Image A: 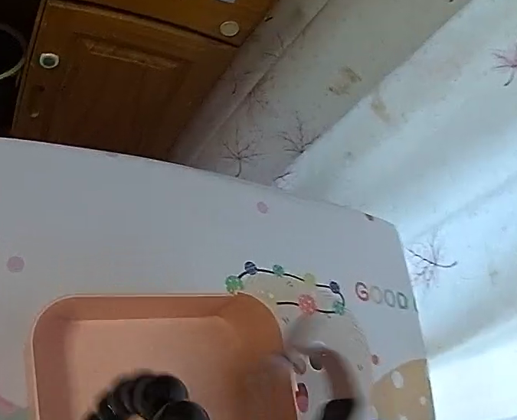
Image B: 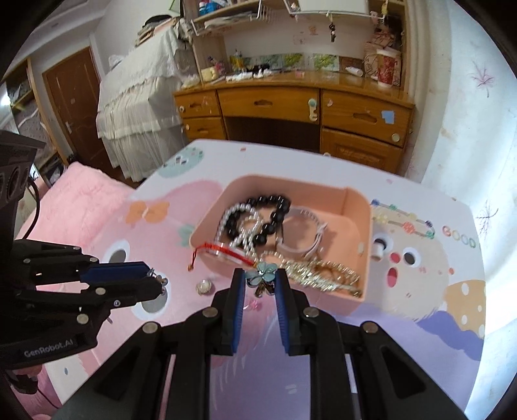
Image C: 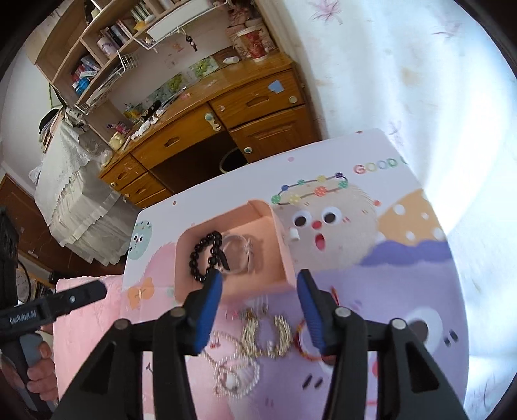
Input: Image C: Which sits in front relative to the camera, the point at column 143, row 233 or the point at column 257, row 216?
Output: The point at column 257, row 216
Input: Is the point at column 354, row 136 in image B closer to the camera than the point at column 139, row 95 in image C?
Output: Yes
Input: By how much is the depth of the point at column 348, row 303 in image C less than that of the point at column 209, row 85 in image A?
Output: 26 in
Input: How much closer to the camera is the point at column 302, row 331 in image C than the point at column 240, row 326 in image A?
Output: 6 in
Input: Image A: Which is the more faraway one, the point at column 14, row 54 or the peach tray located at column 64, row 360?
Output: The point at column 14, row 54
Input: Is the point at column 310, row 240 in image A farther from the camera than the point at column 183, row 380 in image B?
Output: Yes
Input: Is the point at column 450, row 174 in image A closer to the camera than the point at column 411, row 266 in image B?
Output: No
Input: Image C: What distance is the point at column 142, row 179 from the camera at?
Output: About 37 in
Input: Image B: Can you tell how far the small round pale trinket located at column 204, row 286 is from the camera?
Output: About 8 in
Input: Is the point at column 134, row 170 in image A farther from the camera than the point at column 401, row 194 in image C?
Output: Yes
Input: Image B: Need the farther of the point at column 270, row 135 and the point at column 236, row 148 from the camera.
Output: The point at column 270, row 135
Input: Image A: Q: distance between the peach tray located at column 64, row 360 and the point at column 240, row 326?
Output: About 5 in
